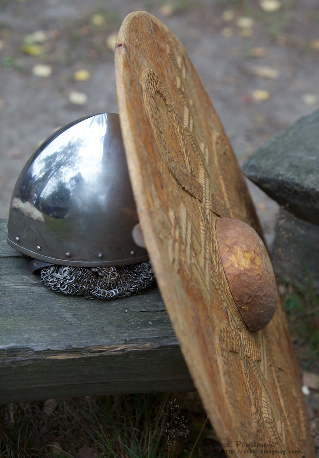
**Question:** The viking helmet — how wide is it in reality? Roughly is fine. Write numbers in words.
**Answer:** seven inches

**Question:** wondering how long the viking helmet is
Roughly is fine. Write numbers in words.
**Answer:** ten inches

